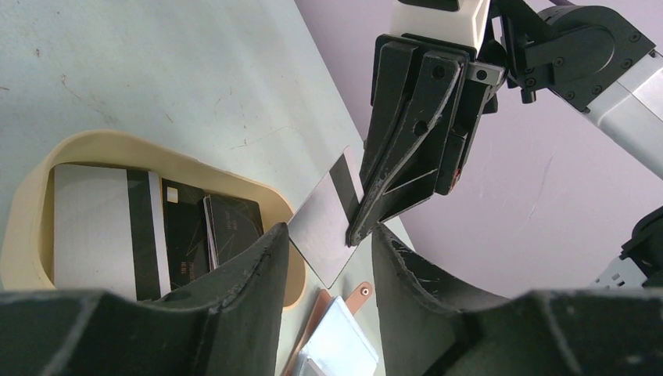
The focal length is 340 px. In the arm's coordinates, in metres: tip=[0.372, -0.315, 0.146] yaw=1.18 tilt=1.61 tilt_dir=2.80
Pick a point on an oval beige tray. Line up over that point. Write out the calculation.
Oval beige tray: at (98, 146)
Spot straight below the gripper: (149, 305)
Gap right in the picture: about -0.076 m
Gap up in the picture: about 0.053 m
Picture right, in the arm's axes = (cos(yaw), sin(yaw)) = (cos(1.18), sin(1.18)) = (0.381, 0.925)
Picture up, in the arm's axes = (-sin(yaw), cos(yaw)) = (-0.925, 0.381)
Move = gap right * picture right + gap up * picture up = -0.076 * (0.381, 0.925) + 0.053 * (-0.925, 0.381) = (-0.078, -0.050) m
New position = tip + move = (0.372, -0.315) + (-0.078, -0.050) = (0.294, -0.365) m
Distance to move = sqrt((-0.078)^2 + (-0.050)^2) = 0.093 m
Lined up before moving (within 0.02 m)? 0.093 >= 0.02, so no
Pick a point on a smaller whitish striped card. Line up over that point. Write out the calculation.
Smaller whitish striped card: at (109, 239)
Spot straight below the gripper: (149, 305)
Gap right in the picture: about -0.044 m
Gap up in the picture: about 0.018 m
Picture right, in the arm's axes = (cos(yaw), sin(yaw)) = (cos(1.18), sin(1.18)) = (0.381, 0.925)
Picture up, in the arm's axes = (-sin(yaw), cos(yaw)) = (-0.925, 0.381)
Move = gap right * picture right + gap up * picture up = -0.044 * (0.381, 0.925) + 0.018 * (-0.925, 0.381) = (-0.033, -0.034) m
New position = tip + move = (0.372, -0.315) + (-0.033, -0.034) = (0.339, -0.349) m
Distance to move = sqrt((-0.033)^2 + (-0.034)^2) = 0.047 m
Lined up before moving (within 0.02 m)? 0.047 >= 0.02, so no
